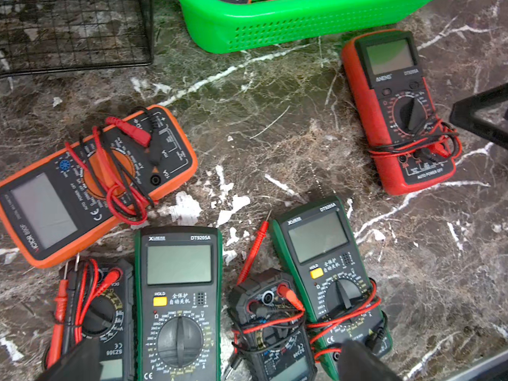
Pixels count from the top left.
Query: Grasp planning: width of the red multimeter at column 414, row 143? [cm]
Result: 8.9
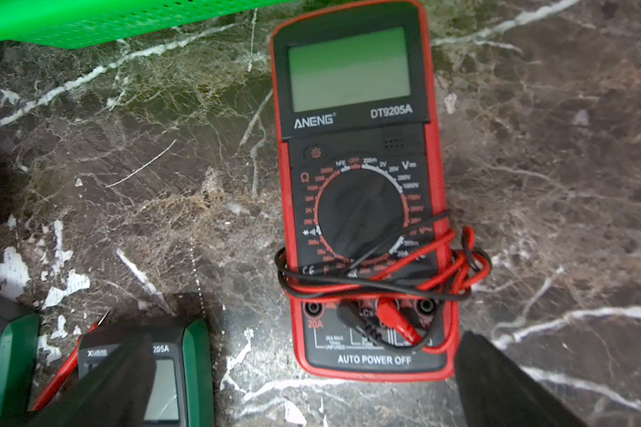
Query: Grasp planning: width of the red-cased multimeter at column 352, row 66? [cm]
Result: 8.4
